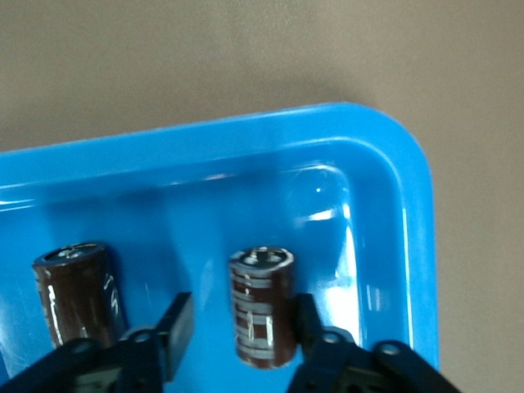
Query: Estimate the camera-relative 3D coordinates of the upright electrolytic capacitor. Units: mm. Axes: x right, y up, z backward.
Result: (-1, -44, -132)
